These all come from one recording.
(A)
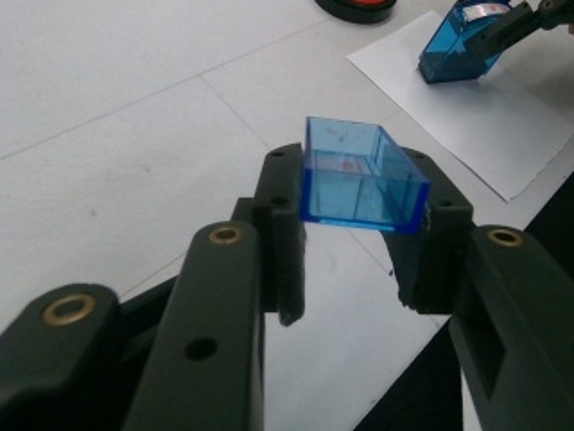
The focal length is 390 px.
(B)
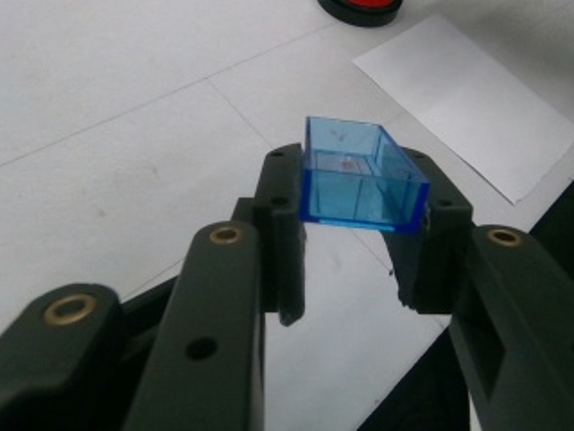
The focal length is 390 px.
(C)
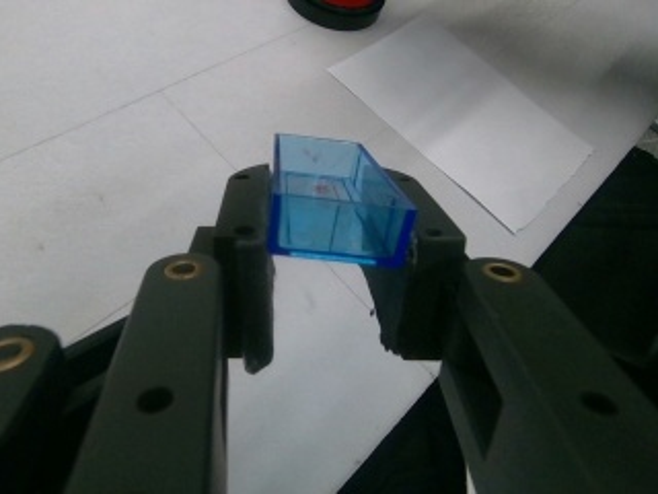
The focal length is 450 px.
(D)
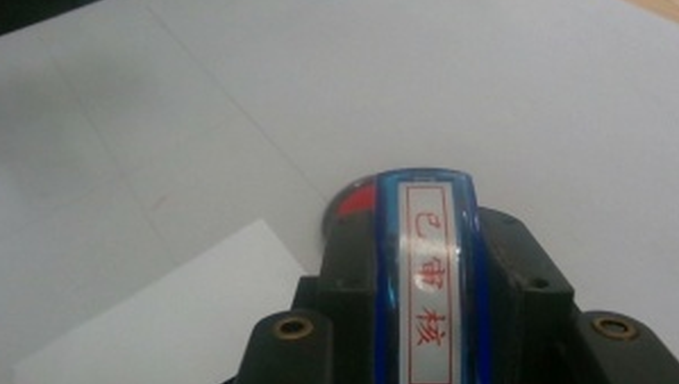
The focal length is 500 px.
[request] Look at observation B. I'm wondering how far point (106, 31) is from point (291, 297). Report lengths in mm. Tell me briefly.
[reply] About 240 millimeters apart.
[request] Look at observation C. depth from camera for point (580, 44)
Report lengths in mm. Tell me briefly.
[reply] I'd estimate 363 millimeters.
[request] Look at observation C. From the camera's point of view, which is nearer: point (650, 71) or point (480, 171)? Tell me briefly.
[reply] The closer one is point (480, 171).
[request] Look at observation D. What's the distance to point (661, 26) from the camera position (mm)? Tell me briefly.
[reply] Depth: 364 millimeters.
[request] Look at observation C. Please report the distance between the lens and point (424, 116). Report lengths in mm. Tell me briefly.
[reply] Approximately 276 millimeters.
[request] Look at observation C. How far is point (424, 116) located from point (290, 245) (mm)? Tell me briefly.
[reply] Estimated: 212 millimeters.
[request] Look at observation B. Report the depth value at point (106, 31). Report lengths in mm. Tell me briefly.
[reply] I'd say 253 millimeters.
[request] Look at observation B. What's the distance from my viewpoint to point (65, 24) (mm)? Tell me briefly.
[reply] Looks like 250 millimeters.
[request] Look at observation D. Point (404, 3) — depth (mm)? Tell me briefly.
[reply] Roughly 429 millimeters.
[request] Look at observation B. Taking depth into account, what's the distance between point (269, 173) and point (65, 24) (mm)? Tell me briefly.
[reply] Just about 227 millimeters.
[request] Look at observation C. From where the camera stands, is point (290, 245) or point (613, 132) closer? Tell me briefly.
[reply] The nearer one is point (290, 245).
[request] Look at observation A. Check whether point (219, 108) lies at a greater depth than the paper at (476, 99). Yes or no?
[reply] No
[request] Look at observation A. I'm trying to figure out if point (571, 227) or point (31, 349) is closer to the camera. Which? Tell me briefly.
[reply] Closer: point (31, 349)
